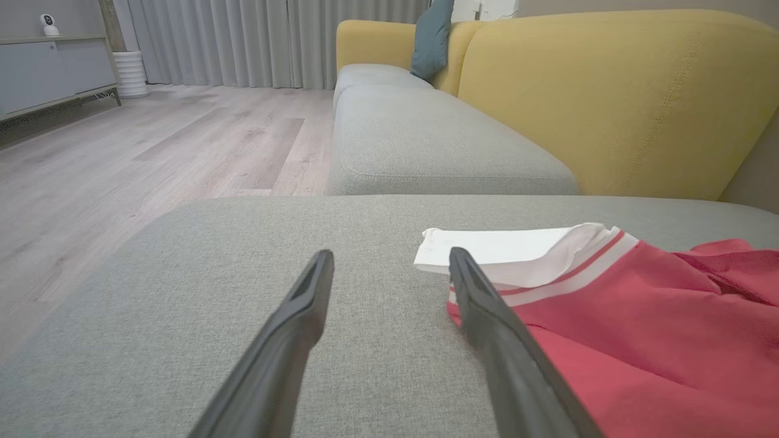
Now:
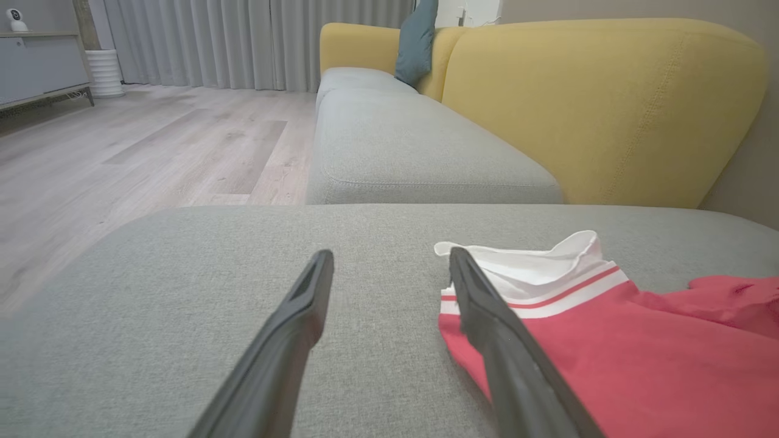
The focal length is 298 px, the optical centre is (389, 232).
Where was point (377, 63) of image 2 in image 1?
[392, 59]
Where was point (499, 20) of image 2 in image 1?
[516, 14]
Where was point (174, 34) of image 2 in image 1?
[196, 35]
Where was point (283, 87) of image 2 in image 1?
[300, 85]
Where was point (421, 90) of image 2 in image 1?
[437, 85]
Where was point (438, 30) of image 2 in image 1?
[454, 25]
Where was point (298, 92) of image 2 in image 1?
[315, 89]
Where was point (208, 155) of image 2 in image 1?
[230, 152]
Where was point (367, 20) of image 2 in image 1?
[383, 17]
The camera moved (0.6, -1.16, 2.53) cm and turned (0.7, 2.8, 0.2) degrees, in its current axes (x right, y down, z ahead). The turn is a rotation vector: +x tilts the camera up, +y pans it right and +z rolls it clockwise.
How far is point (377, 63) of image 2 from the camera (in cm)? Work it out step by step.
Same point in image 1: (392, 59)
Lens distortion: small
With the camera's turn undone = (392, 59) rotated by (-0.7, -2.8, -0.2) degrees = (377, 64)
Disparity in y = 64 - 63 = 1 px, too small to triangulate
Depth by eye ~ 255.2 cm
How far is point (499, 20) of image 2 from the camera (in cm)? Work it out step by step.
Same point in image 1: (516, 14)
Lens distortion: small
With the camera's turn undone = (516, 14) rotated by (-0.7, -2.8, -0.2) degrees = (497, 23)
Disparity in y = 23 - 20 = 3 px, too small to triangulate
Depth by eye ~ 157.7 cm
